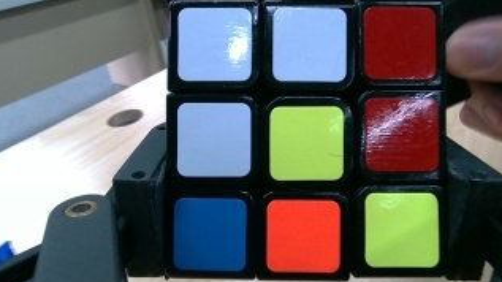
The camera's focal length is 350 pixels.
the multicoloured puzzle cube real width - 0.06m
the multicoloured puzzle cube distance from lens - 0.08m
